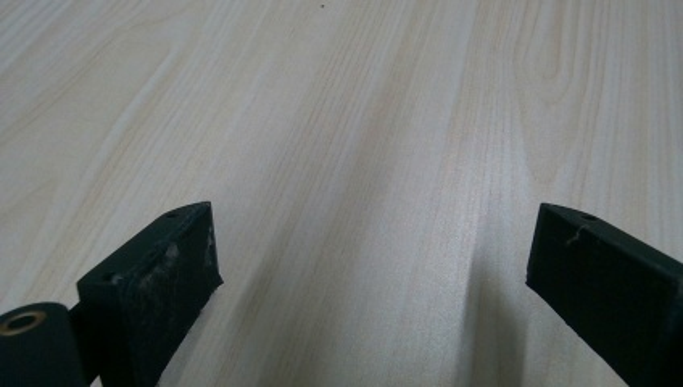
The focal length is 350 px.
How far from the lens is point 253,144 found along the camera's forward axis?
0.133 meters

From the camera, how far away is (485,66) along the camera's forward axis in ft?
0.491

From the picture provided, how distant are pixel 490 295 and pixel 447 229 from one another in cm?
2.4

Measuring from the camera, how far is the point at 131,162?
0.130 meters

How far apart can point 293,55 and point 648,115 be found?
0.481 ft

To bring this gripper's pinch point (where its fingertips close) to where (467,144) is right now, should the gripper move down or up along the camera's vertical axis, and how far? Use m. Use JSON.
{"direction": "up", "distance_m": 0.026}

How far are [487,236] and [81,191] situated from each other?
5.65 inches

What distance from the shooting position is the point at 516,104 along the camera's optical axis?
0.141 meters

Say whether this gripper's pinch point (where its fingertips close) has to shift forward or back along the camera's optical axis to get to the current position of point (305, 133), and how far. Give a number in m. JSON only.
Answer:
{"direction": "forward", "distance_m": 0.022}

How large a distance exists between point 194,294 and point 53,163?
0.314 feet

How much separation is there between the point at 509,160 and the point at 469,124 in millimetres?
20

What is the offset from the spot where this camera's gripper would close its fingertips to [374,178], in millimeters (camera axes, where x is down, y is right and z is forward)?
(-13, 2, 13)

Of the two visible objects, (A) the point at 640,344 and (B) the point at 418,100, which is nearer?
(A) the point at 640,344

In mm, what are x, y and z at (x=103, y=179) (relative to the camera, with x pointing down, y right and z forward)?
(-5, -87, 127)

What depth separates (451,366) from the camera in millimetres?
101

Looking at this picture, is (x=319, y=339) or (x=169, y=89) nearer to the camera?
(x=319, y=339)

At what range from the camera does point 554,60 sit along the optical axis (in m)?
0.151

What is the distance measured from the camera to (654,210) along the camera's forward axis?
0.121 m

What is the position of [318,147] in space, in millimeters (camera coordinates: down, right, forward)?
(-17, -9, 132)

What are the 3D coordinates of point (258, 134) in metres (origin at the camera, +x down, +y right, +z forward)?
(-0.023, -0.032, 0.135)

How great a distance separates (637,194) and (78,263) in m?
0.193

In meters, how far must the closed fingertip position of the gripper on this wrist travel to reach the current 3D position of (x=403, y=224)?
0.013

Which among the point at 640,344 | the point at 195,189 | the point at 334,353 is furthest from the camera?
the point at 195,189

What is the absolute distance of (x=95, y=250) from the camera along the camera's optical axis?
4.55 inches

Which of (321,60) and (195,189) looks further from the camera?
(321,60)

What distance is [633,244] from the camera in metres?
0.067

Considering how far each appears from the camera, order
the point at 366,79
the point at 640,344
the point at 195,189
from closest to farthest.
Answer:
the point at 640,344
the point at 195,189
the point at 366,79
